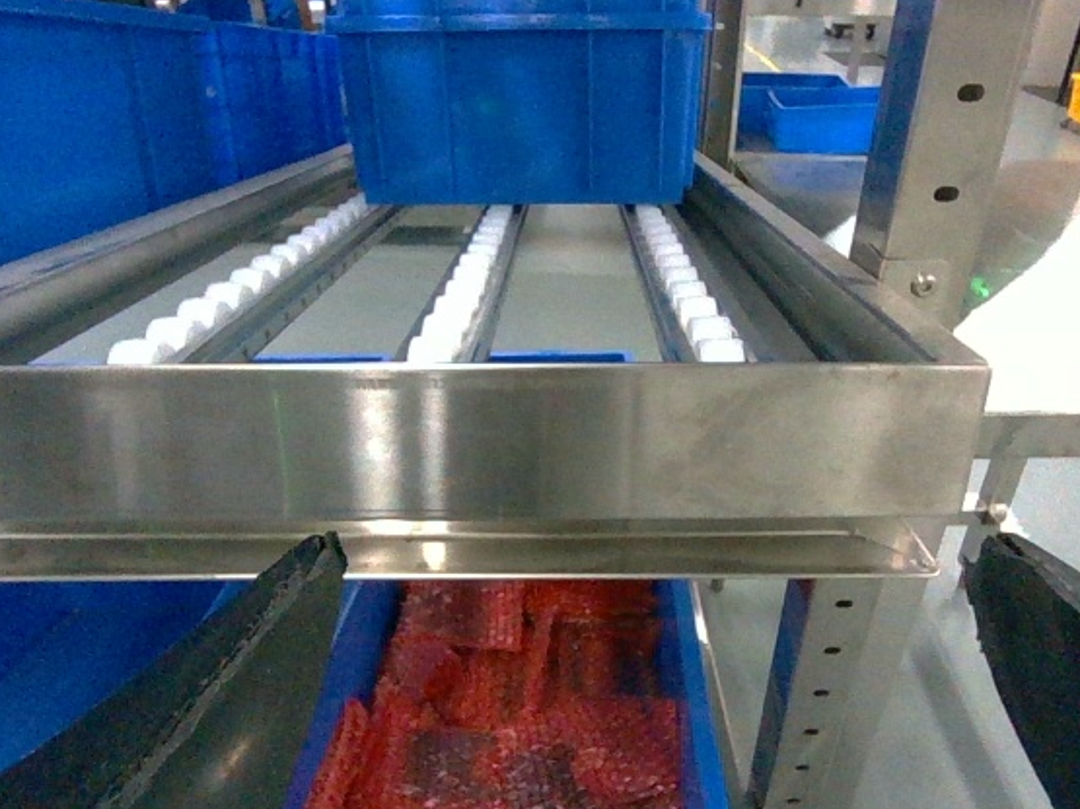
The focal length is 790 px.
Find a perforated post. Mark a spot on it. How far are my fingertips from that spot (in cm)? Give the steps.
Where the fingertips would meet: pixel (652, 555), depth ≈ 10.1 cm
Perforated post: pixel (931, 74), depth ≈ 35.9 cm
Forward = object depth - fingertip depth = 35.9 - 10.1 = 25.8 cm
Right of the fingertips ≈ 15.1 cm
Down from the fingertips ≈ -16.2 cm
Straight-line distance = √(forward² + right² + down²) = √(25.8² + 15.1² + (-16.2)²) = 34.0 cm
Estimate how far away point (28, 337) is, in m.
0.416
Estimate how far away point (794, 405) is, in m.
0.296
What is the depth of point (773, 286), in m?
0.536
